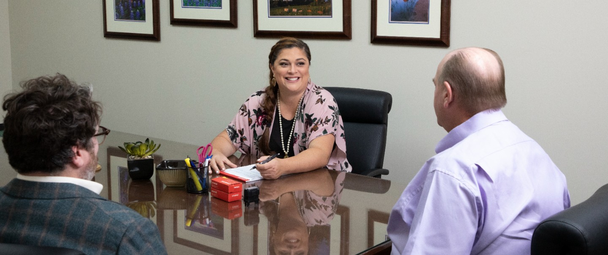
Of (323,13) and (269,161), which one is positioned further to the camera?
(323,13)

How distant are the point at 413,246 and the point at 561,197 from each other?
1.47ft

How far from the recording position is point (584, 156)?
9.82 feet

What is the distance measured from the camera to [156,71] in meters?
4.79

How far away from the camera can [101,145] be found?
294cm

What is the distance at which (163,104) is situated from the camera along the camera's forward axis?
482cm

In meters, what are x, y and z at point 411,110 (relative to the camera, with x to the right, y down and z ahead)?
(0.66, -0.10, 3.52)

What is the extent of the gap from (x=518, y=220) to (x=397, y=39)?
2222 millimetres

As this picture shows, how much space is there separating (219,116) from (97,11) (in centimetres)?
167

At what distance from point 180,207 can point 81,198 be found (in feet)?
2.51

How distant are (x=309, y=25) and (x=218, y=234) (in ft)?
7.79

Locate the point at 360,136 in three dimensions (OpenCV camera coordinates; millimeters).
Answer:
(300, 48, 3020)

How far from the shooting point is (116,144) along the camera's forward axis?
296 centimetres

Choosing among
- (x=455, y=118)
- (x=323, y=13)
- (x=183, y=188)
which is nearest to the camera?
(x=455, y=118)

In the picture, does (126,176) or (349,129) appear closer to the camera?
(126,176)

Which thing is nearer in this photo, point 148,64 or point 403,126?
point 403,126

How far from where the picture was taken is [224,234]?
171cm

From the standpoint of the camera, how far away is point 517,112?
316 centimetres

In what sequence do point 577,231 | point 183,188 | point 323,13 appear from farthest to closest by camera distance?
point 323,13
point 183,188
point 577,231

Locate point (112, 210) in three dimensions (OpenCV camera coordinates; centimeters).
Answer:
(-41, 18, 123)

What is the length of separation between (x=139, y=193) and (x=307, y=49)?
1.28 meters

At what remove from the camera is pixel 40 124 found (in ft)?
3.89

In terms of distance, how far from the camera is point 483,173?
136 cm
